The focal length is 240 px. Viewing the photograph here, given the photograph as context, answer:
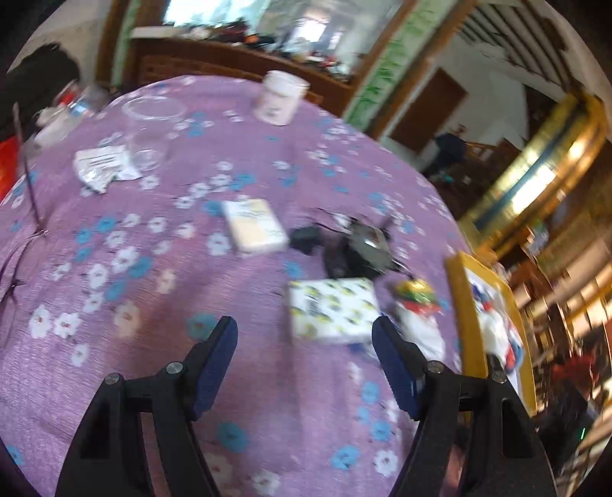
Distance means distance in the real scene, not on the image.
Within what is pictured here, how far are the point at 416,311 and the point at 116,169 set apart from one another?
0.390 metres

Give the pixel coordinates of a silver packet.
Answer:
[101, 168]

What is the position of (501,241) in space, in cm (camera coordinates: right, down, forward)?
(190.8, -15.8, 169.7)

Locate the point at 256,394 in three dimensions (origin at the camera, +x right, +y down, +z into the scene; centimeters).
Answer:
(-3.6, 10.2, 15.1)

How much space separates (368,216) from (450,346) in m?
0.243

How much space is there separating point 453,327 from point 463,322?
0.020 m

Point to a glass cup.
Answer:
(147, 149)

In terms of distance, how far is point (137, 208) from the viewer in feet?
0.636

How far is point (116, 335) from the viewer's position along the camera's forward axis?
0.410 feet

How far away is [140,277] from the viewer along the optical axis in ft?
0.524

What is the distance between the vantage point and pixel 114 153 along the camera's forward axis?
193 millimetres

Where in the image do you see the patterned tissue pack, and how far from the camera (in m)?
[331,312], 0.185 m

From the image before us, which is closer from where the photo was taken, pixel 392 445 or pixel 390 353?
pixel 390 353

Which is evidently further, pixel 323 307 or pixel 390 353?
pixel 323 307

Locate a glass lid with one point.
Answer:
(153,109)

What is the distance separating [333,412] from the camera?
0.539 feet

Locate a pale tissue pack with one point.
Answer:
(254, 226)

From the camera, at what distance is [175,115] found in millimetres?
216

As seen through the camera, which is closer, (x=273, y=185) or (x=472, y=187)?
(x=273, y=185)

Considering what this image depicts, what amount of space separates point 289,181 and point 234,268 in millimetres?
177

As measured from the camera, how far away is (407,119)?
158.29 inches

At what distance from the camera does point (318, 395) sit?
0.556 feet
